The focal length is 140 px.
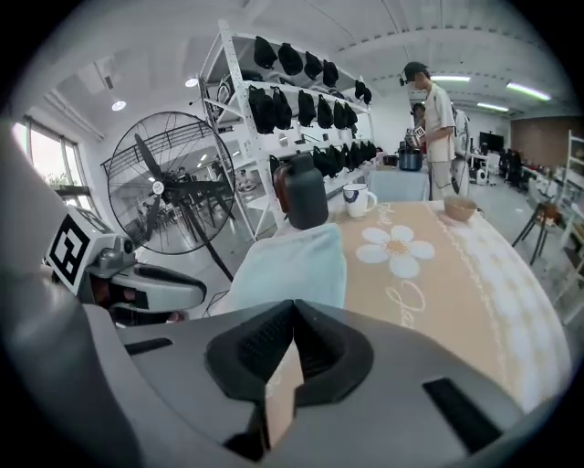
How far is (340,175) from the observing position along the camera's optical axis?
1.24 m

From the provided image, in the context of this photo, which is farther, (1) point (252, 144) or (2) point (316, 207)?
(1) point (252, 144)

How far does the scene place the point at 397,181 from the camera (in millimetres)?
1237

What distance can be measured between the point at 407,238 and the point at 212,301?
1.58 m

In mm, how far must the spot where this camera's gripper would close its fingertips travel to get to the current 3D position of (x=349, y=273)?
182

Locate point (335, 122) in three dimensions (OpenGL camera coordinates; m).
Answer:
(0.377, 1.025, -1.052)

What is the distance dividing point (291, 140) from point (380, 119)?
308.9 centimetres

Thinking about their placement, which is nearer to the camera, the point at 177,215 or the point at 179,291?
the point at 179,291

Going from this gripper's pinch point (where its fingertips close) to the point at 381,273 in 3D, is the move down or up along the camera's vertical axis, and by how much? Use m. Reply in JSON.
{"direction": "down", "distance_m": 0.024}

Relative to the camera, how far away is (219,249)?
1462 millimetres

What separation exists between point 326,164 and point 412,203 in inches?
27.06

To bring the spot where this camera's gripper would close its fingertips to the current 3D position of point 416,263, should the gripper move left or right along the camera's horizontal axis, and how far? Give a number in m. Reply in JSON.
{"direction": "right", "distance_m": 0.247}

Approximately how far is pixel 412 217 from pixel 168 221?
1110 millimetres

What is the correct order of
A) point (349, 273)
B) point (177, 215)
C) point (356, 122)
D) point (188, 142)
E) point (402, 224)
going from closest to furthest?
1. point (349, 273)
2. point (402, 224)
3. point (188, 142)
4. point (177, 215)
5. point (356, 122)

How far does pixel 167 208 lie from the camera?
59.9 centimetres

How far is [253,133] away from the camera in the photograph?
62.7 cm

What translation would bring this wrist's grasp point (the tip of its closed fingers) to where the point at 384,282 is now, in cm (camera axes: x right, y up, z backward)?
(16.5, -3.6, -10.3)

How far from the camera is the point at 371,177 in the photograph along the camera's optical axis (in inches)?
55.61

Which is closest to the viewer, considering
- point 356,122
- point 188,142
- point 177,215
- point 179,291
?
point 179,291

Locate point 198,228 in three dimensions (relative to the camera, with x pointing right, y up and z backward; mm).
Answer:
(-581, 20, -733)

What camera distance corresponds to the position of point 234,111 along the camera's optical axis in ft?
2.04

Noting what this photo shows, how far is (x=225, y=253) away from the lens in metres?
1.38

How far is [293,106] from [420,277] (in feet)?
4.17

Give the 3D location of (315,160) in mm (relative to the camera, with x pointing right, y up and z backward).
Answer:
(150, 524, -932)

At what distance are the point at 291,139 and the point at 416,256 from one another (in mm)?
4748

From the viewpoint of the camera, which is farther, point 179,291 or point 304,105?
point 304,105

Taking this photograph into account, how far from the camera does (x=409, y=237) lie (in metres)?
0.28
